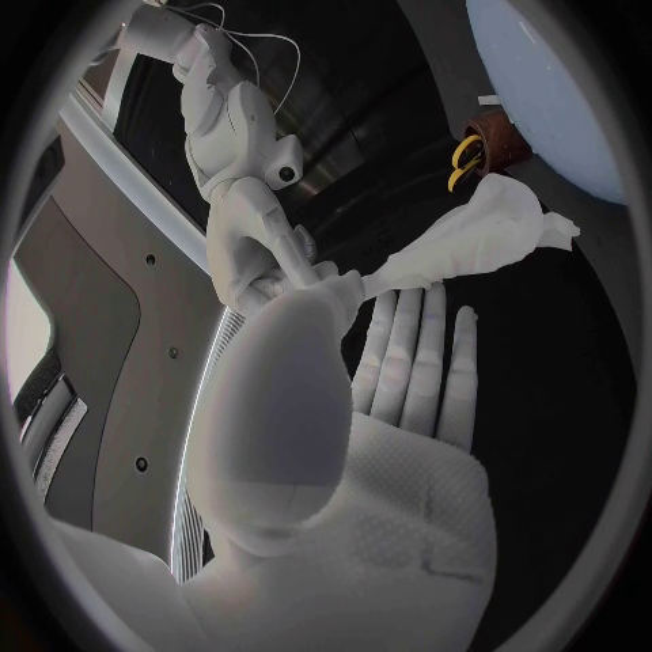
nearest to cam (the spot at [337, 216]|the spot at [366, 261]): The spot at [366, 261].
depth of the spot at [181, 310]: 1.110 metres.
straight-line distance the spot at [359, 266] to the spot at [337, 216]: 0.440 metres.
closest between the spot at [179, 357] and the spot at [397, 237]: The spot at [397, 237].
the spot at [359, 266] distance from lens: 0.911 metres.
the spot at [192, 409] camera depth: 1.036 metres.
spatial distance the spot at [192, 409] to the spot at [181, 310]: 0.582 metres.
